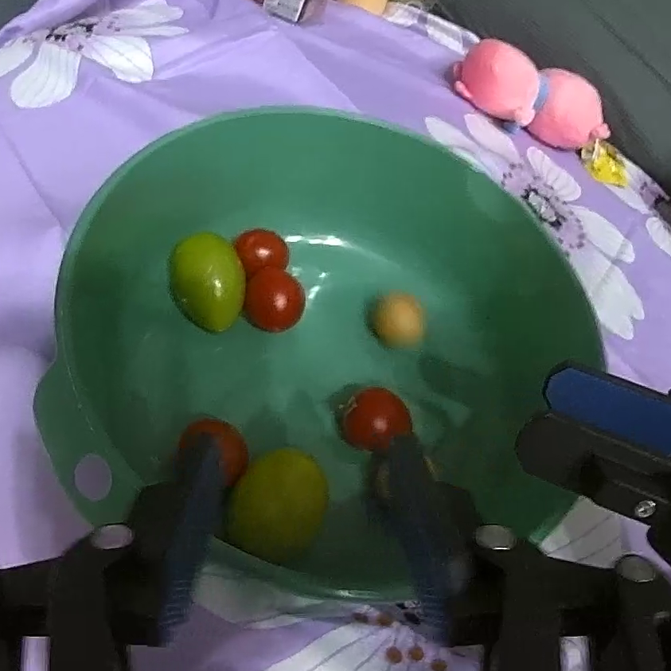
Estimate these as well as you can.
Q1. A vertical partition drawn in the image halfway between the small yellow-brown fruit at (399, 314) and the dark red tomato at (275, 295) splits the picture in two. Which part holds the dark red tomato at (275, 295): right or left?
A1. Left.

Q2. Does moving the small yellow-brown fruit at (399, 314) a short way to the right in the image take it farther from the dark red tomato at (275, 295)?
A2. Yes.

